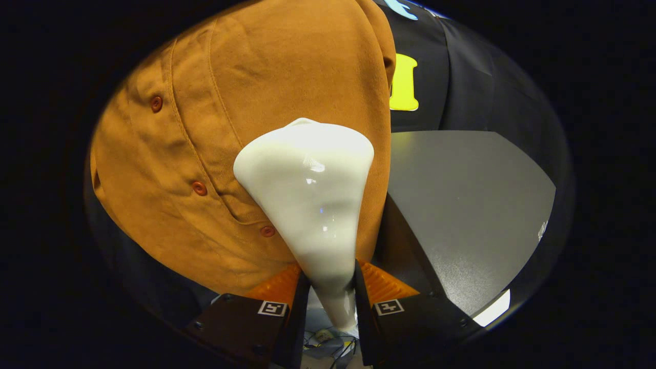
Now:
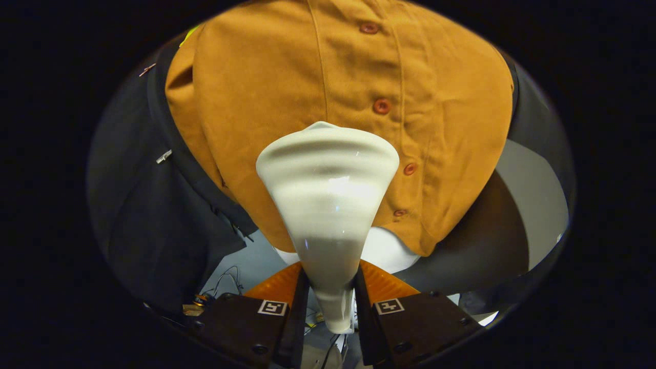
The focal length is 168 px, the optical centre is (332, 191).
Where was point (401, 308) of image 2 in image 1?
on the gripper
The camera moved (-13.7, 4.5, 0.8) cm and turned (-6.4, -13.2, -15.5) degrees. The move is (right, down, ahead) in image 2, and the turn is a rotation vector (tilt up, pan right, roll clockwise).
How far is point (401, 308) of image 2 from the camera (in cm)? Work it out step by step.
Match in image 1: it moves with the camera, so can't triangulate
Depth ≈ 5.7 cm
